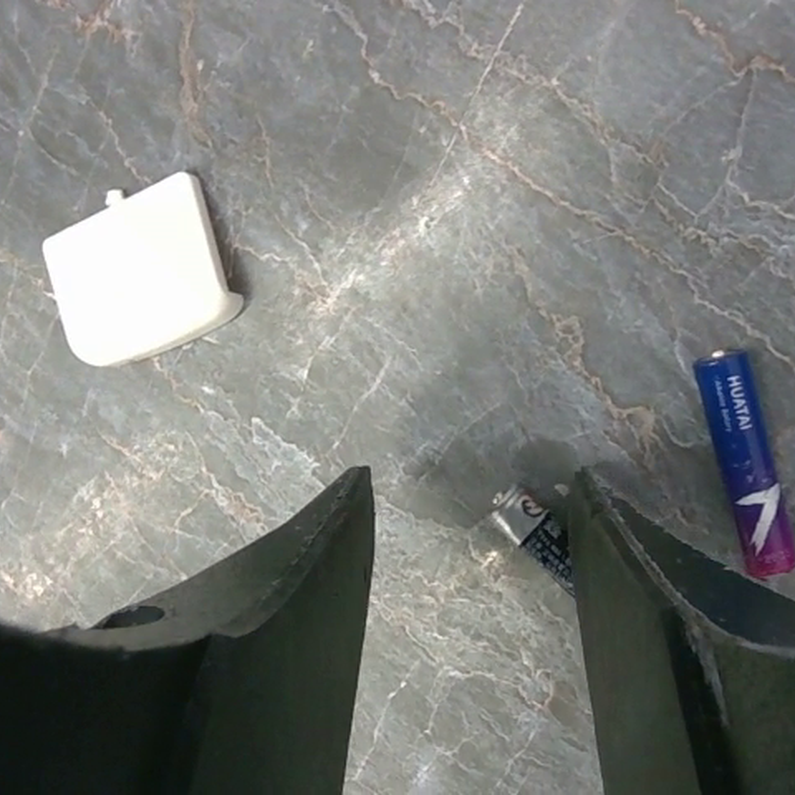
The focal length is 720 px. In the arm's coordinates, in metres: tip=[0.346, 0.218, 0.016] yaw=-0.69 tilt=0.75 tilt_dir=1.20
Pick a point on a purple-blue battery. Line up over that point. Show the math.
Purple-blue battery: pixel (722, 371)
Going straight down, the gripper lands at: (483, 467)
Offset right in the image ≈ 0.048 m
Offset up in the image ≈ 0.025 m
Image right, in the arm's axes = (cos(yaw), sin(yaw)) = (cos(-0.69), sin(-0.69)) = (0.771, -0.637)
Image up, in the arm's axes = (-sin(yaw), cos(yaw)) = (0.637, 0.771)
Move = offset right × image right + offset up × image up = 0.048 × (0.771, -0.637) + 0.025 × (0.637, 0.771) = (0.053, -0.011) m
Target = tip + move = (0.346, 0.218) + (0.053, -0.011) = (0.399, 0.207) m
Length of the move = √(0.053² + (-0.011)²) = 0.054 m
Lined up to begin with (within 0.02 m)? 0.054 ≥ 0.02, so no
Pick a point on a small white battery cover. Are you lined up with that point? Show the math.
Small white battery cover: pixel (143, 297)
Going straight down, the gripper lands at: (483, 467)
Offset right in the image ≈ -0.085 m
Offset up in the image ≈ 0.037 m
Image right, in the arm's axes = (cos(yaw), sin(yaw)) = (cos(-0.69), sin(-0.69)) = (0.771, -0.637)
Image up, in the arm's axes = (-sin(yaw), cos(yaw)) = (0.637, 0.771)
Move = offset right × image right + offset up × image up = -0.085 × (0.771, -0.637) + 0.037 × (0.637, 0.771) = (-0.042, 0.083) m
Target = tip + move = (0.346, 0.218) + (-0.042, 0.083) = (0.304, 0.301) m
Length of the move = √((-0.042)² + 0.083²) = 0.093 m
Lined up (within 0.02 m)? 0.093 ≥ 0.02, so no
